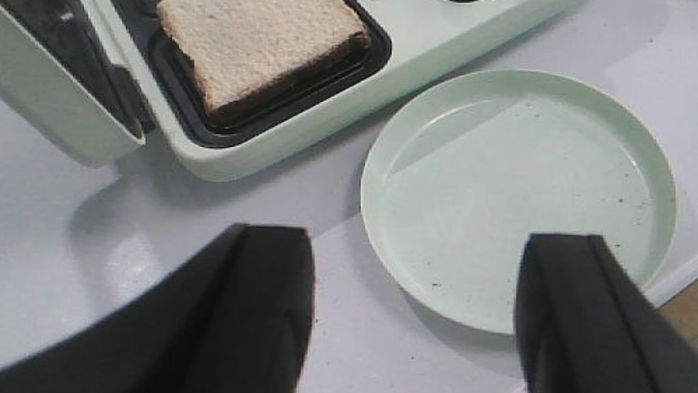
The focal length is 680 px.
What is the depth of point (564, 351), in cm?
8.5
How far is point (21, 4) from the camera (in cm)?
30.7
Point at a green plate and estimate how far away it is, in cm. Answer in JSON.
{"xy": [497, 157], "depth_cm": 44.2}
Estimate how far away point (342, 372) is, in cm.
36.7
